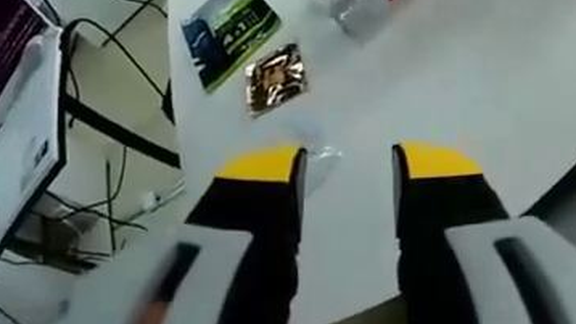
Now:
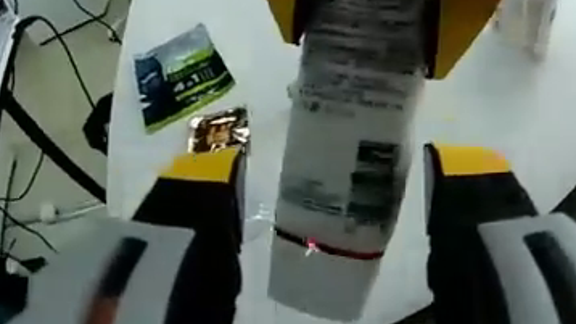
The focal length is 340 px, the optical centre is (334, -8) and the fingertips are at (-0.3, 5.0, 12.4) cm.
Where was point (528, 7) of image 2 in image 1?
out of view
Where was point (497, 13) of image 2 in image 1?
out of view
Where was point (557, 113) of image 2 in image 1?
out of view
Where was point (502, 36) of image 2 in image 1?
out of view
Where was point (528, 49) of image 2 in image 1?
out of view
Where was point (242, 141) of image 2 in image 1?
[297, 77]
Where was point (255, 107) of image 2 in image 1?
[304, 37]
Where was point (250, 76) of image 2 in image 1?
[294, 8]
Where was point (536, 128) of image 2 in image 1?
out of view
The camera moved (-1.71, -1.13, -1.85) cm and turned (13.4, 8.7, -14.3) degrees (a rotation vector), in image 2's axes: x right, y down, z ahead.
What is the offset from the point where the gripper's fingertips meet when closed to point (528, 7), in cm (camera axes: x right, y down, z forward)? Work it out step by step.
In image 1: out of view, so can't triangulate
Depth ≈ 27.0 cm
Right of the camera ≈ 17.5 cm
Down from the camera ≈ 1.3 cm
Offset = (right, down, depth) − fingertips = (17.5, 1.3, 27.0) − (-0.3, 5.0, 12.4) = (17.8, -3.7, 14.6) cm
Would closing now pinch that exact spot? no
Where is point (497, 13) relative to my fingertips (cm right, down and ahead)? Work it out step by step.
In image 1: out of view, so can't triangulate
Depth ≈ 30.8 cm
Right of the camera ≈ 16.2 cm
Down from the camera ≈ 2.1 cm
Offset = (right, down, depth) − fingertips = (16.2, 2.1, 30.8) − (-0.3, 5.0, 12.4) = (16.5, -2.9, 18.4) cm
Would closing now pinch that exact spot? no
